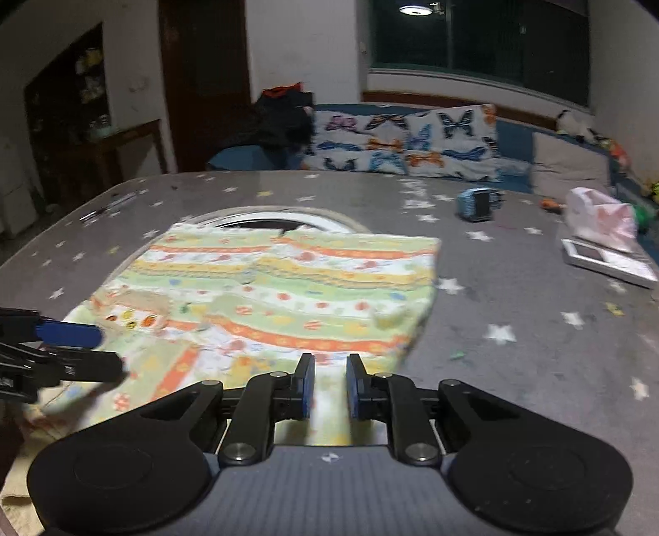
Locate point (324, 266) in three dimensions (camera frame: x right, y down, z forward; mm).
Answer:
(-5, -1, 294)

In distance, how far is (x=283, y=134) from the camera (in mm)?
1541

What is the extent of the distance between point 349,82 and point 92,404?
2135 mm

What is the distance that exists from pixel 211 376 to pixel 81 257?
1.158ft

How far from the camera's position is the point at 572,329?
0.201m

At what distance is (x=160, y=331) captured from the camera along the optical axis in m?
0.224

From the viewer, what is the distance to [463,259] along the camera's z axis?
296 millimetres

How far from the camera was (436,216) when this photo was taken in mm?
386

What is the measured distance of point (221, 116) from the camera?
215.7 cm

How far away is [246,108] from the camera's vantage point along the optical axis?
2070 mm

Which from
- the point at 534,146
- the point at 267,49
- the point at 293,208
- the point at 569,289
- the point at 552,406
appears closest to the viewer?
the point at 552,406

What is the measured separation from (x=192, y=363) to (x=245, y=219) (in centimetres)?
26.0

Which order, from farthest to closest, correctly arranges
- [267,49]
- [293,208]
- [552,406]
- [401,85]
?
[401,85] > [267,49] > [293,208] > [552,406]

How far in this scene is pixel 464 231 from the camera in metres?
0.347

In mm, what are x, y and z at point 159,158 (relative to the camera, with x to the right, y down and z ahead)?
(-1532, -1020, 2400)

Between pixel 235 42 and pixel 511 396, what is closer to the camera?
pixel 511 396

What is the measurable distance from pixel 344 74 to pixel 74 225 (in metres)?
1.864

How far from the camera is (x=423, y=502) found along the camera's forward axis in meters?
0.040

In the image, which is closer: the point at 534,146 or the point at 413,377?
the point at 413,377

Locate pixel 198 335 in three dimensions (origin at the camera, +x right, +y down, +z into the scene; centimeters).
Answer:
(-9.9, 5.0, 21.5)

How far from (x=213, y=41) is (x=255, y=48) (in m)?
0.467

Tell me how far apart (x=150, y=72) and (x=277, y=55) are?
48.39 inches

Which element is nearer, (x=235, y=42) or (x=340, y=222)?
(x=340, y=222)
